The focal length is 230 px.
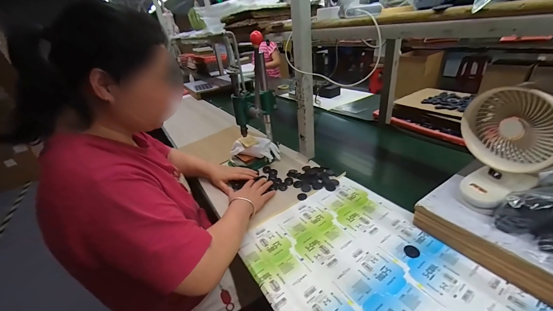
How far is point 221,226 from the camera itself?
520 mm

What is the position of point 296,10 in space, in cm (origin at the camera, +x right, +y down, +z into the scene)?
(5.3, -38.9, 62.8)

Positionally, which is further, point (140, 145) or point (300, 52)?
point (300, 52)

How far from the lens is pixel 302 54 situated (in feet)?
2.263

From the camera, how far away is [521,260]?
39.1cm

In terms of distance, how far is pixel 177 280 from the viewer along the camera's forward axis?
16.01 inches

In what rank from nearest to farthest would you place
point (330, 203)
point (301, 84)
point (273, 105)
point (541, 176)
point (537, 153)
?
point (537, 153) → point (541, 176) → point (330, 203) → point (301, 84) → point (273, 105)

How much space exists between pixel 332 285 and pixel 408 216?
0.268 meters

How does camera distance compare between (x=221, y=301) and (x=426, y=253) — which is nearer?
(x=426, y=253)

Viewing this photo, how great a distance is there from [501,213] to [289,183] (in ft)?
1.624

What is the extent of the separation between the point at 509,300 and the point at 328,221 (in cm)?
34.1

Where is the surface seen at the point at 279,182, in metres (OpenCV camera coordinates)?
(0.008, 0.089, 0.764)

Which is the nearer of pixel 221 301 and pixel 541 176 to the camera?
pixel 541 176

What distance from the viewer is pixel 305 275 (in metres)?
0.487

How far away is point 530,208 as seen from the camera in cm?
40.3

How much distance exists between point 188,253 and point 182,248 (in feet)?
0.047

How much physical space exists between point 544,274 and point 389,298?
0.237m

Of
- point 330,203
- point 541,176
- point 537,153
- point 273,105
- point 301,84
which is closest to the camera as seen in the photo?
point 537,153

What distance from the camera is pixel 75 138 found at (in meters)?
0.401

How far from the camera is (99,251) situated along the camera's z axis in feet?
1.464

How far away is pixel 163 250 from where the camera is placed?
406mm

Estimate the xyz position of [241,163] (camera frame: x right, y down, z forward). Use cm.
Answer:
(-12.6, 2.9, 85.5)

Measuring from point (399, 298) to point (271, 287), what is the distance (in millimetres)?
239
